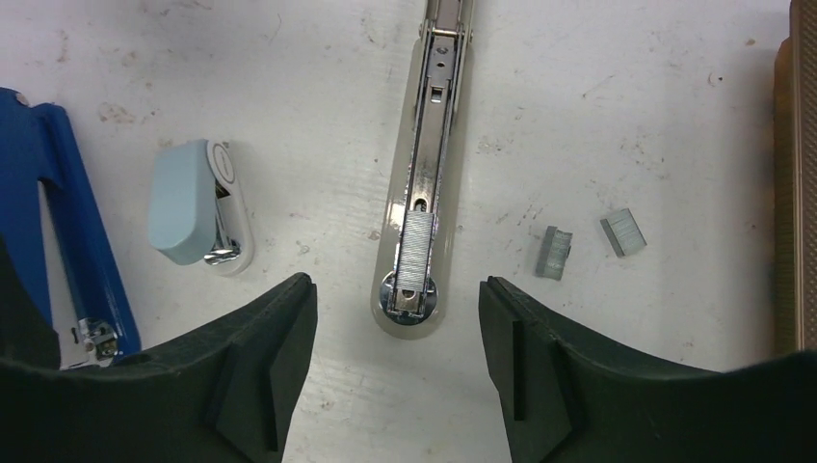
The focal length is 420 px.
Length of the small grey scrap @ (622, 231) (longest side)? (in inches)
approx. 0.8in
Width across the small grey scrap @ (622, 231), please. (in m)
approx. 0.015m
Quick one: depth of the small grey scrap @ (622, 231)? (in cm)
approx. 20.2cm
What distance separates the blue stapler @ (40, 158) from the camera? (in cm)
approx. 20.6cm
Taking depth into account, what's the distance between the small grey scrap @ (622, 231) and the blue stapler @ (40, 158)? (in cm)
approx. 29.0cm
